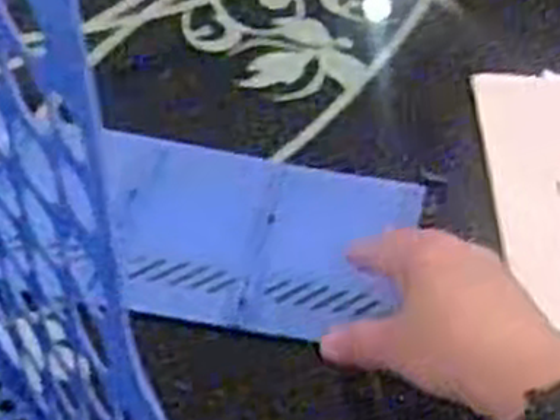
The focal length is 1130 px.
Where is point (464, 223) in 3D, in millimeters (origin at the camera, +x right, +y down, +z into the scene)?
(105, 8, 639)

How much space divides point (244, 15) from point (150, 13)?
0.061m

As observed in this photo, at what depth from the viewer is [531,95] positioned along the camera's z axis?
2.301ft

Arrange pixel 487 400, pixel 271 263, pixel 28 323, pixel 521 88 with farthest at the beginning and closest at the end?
pixel 521 88, pixel 271 263, pixel 28 323, pixel 487 400

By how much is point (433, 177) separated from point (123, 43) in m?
0.225

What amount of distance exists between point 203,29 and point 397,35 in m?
0.128

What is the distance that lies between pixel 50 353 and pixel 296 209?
161 mm

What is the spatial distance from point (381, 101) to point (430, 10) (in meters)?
0.095

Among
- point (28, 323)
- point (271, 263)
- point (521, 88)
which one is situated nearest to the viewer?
point (28, 323)

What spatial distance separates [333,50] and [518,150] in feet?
0.497

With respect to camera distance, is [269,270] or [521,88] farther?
[521,88]

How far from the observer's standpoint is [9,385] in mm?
560

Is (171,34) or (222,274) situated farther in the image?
(171,34)

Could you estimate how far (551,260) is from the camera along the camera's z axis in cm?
61.9

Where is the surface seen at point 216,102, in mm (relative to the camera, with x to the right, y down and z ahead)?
(-39, -67, 721)

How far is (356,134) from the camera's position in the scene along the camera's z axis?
2.312ft

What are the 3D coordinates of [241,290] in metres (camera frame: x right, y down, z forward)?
(-0.020, 0.043, 0.606)

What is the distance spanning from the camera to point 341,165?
2.251ft

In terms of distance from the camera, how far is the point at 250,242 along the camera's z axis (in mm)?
626

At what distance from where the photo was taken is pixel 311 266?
2.027ft

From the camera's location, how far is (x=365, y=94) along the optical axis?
72.5cm

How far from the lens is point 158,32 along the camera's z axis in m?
0.761
